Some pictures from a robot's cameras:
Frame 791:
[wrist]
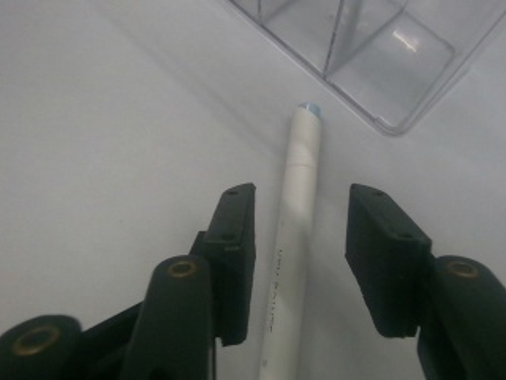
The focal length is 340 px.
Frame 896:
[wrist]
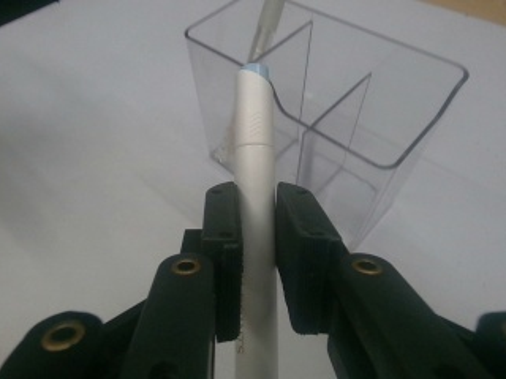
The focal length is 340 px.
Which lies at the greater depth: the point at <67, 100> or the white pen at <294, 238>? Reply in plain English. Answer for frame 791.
The more distant is the point at <67, 100>.
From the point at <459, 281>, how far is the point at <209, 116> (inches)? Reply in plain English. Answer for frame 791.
Just about 4.6 inches.
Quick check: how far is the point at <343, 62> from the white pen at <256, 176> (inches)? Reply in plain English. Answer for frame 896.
Approximately 5.4 inches.
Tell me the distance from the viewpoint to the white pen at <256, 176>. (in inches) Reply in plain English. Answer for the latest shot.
Approximately 3.4 inches.
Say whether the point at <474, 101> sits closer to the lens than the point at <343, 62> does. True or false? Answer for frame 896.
false
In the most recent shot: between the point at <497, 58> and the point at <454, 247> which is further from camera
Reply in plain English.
The point at <497, 58> is farther.
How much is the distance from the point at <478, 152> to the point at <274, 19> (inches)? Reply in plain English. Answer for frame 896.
~7.0 inches
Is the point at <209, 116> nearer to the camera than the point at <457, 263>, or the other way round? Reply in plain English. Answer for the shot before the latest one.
Pretty sure it's the point at <457, 263>.
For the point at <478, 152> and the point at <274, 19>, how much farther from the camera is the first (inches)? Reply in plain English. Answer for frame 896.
The point at <478, 152> sits 2.4 inches further back.
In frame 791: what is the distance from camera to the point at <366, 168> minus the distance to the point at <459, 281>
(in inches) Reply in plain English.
Roughly 3.2 inches farther from the camera.
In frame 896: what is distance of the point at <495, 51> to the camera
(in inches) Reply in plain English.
I'd say 13.1 inches.
